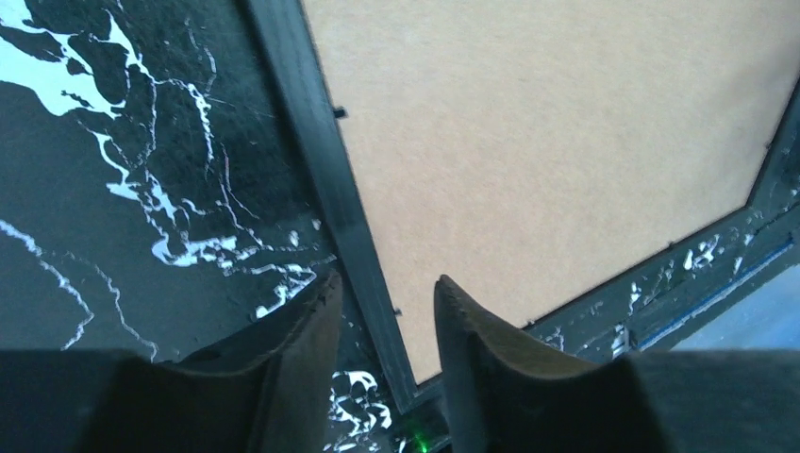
Query: What lateral offset separates the brown board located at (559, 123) from the gripper's fingertips (inches)? Round it. Say it as you would aloud.
Result: Right: three inches.
Query: At what distance from the camera does the brown board appear (inches)? Round it. Say it as you would aloud.
Result: Eight inches.
